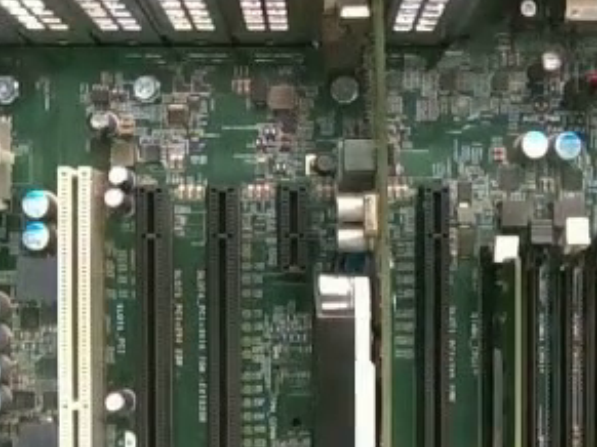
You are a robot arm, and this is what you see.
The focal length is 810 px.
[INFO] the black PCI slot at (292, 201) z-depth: 23 centimetres
